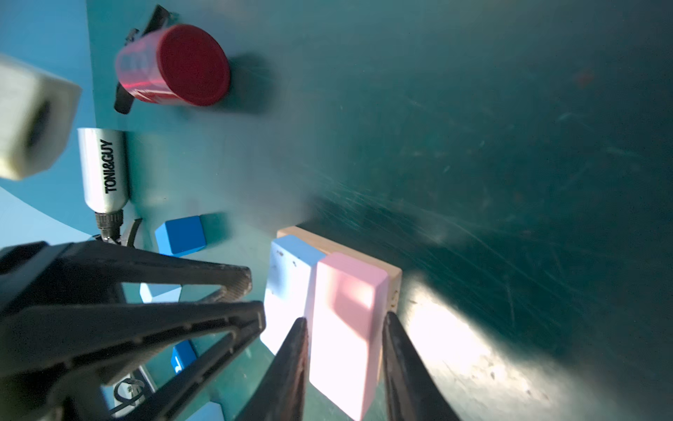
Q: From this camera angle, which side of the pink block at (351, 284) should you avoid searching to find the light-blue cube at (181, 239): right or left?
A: Right
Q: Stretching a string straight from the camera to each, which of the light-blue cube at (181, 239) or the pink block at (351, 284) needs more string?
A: The light-blue cube
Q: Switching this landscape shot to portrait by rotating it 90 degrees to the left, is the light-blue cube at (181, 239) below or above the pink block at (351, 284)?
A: Below
